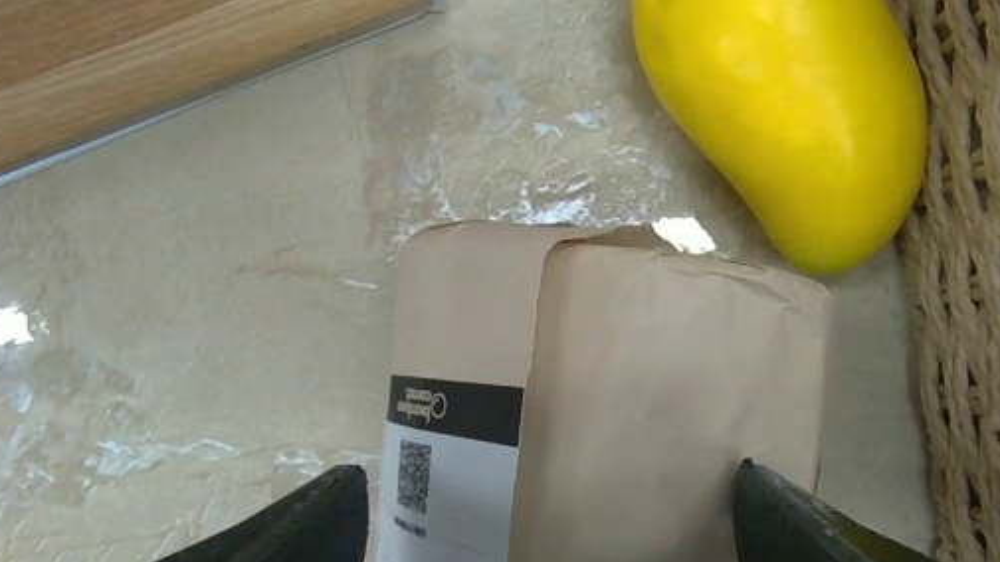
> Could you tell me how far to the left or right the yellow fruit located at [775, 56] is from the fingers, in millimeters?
Right 56 millimeters
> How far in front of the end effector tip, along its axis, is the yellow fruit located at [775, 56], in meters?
0.11 meters
